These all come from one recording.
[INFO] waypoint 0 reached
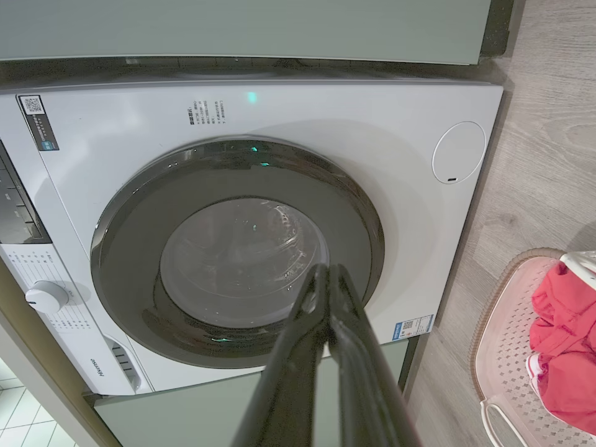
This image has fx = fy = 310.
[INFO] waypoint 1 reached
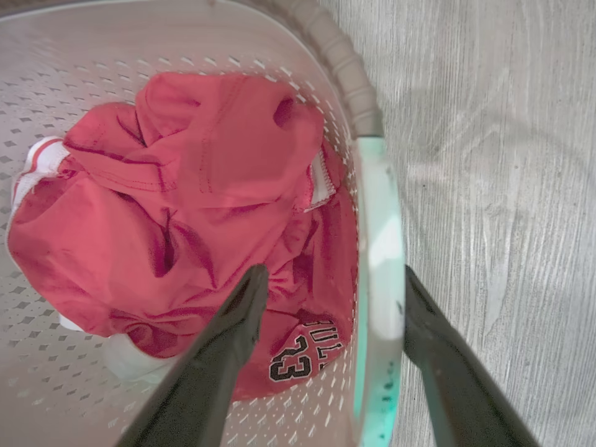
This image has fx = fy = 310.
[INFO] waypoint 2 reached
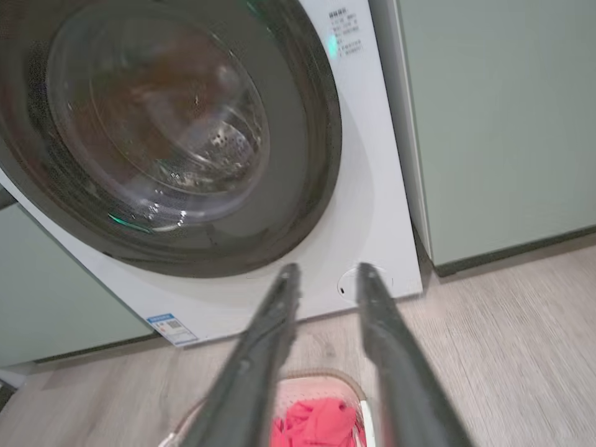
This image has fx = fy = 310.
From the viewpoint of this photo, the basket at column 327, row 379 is 43.6 cm away.
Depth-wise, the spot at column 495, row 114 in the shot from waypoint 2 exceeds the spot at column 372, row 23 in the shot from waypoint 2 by 6.1 cm.
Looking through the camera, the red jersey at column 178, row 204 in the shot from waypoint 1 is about 17.7 cm away.
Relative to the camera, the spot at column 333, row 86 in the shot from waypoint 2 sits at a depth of 36.6 cm.
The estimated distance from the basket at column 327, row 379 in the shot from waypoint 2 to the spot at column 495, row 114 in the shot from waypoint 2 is 45.8 cm.
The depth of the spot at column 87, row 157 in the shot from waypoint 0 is 44.3 cm.
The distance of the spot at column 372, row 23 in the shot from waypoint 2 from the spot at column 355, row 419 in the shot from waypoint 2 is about 52.5 cm.
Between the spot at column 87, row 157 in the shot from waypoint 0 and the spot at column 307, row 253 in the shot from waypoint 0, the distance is 38.3 cm.
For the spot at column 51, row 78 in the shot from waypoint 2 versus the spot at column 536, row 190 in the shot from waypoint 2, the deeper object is the spot at column 536, row 190 in the shot from waypoint 2.
